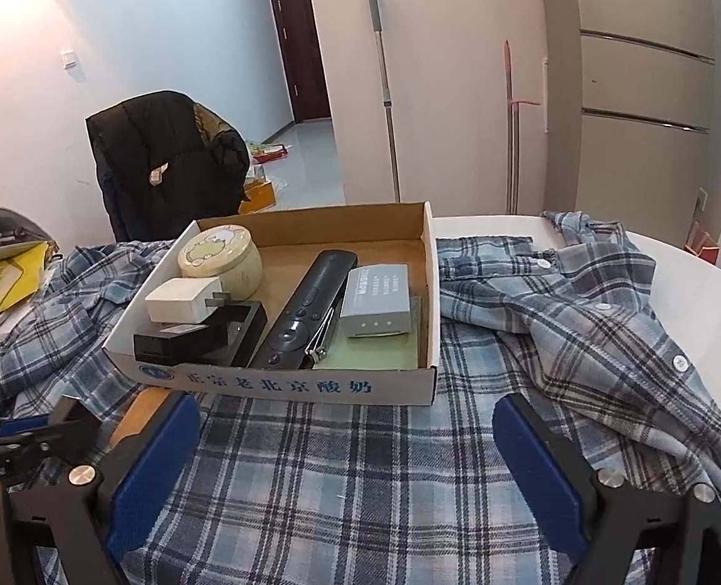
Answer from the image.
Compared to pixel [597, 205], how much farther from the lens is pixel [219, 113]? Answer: Approximately 164.4 centimeters.
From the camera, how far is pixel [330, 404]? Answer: Approximately 23.9 centimeters.
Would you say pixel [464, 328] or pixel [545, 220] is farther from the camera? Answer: Pixel [545, 220].
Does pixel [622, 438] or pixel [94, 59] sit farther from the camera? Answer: Pixel [94, 59].
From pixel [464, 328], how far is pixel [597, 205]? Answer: Approximately 115.2 centimeters.
